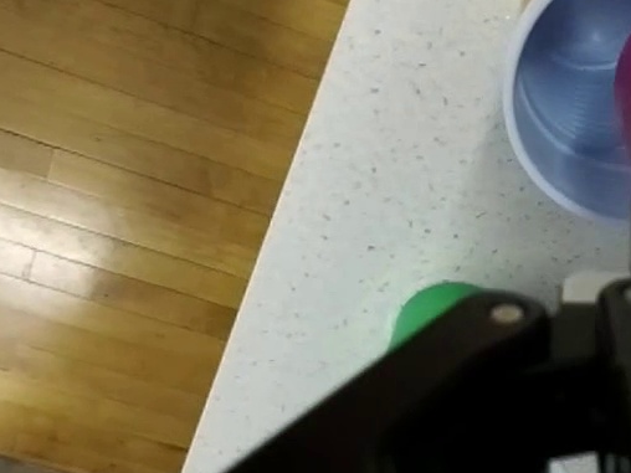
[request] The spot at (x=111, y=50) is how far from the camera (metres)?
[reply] Around 1.26 metres
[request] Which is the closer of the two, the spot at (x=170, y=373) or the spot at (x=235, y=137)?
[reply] The spot at (x=235, y=137)
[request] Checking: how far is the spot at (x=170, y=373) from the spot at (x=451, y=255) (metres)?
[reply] Around 1.12 metres
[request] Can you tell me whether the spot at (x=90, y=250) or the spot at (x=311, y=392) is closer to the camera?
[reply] The spot at (x=311, y=392)
